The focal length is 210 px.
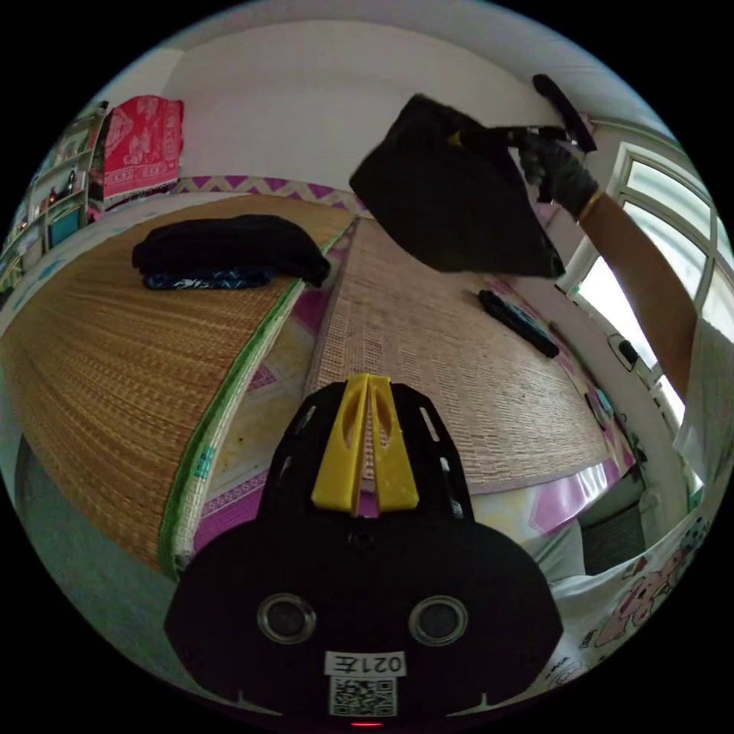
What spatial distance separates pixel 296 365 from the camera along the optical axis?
35.4 centimetres

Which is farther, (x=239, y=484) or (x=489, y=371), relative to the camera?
(x=489, y=371)

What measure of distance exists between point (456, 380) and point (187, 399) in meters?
0.476

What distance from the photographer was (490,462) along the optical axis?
332 millimetres

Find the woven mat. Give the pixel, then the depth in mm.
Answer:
[451, 367], 470 mm

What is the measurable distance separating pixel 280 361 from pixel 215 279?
0.251 m

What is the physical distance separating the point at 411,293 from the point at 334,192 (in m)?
1.760

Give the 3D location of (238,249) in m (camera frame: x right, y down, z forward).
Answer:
(-0.292, -0.268, 0.374)

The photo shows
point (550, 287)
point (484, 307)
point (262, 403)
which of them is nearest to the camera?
point (262, 403)

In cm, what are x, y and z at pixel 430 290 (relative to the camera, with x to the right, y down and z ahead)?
(22.4, -31.4, 77.3)

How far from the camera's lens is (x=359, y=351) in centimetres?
39.6

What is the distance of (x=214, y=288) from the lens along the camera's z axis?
37.3 centimetres

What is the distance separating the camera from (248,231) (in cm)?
38.8

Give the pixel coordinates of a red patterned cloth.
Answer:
[142, 145]

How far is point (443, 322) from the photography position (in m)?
0.608

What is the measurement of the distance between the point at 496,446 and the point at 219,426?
45.4 cm

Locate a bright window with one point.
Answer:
[672, 229]

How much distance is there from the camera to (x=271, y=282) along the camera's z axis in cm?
44.4

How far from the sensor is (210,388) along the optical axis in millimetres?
240

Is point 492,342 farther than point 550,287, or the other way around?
point 550,287
